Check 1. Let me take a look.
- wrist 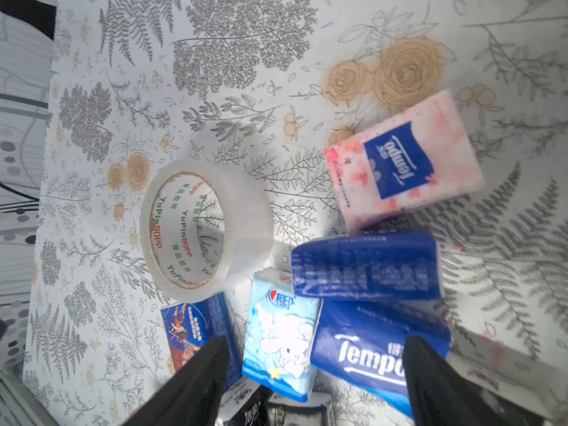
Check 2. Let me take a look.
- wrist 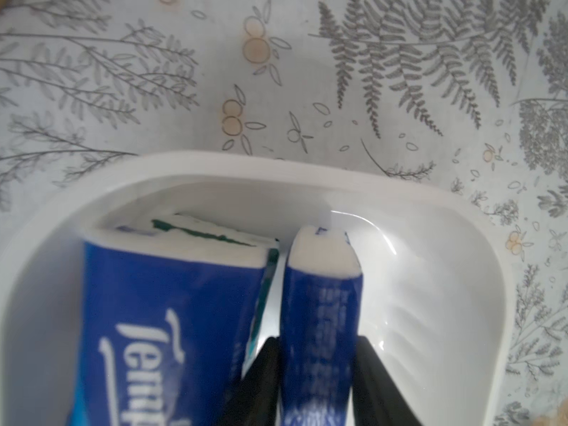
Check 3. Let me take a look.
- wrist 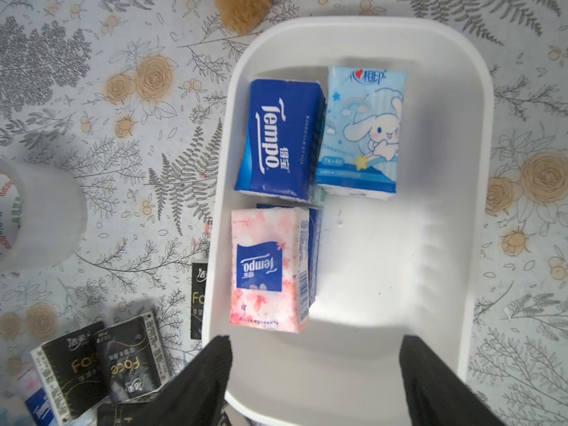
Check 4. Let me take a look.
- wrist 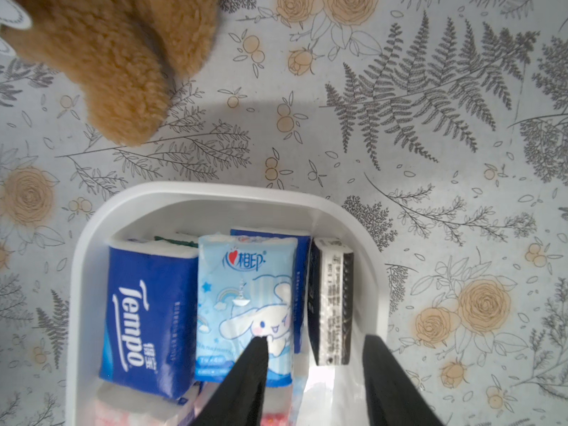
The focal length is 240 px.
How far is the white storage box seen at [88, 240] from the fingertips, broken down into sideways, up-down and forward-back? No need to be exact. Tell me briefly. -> 12cm to the left, 2cm up and 4cm forward from the fingertips.
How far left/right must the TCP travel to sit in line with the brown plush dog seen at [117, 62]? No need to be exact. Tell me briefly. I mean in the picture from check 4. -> I'd say 11cm to the left.
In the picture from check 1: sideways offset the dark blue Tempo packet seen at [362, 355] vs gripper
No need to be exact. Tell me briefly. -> About 3cm to the right, I think.
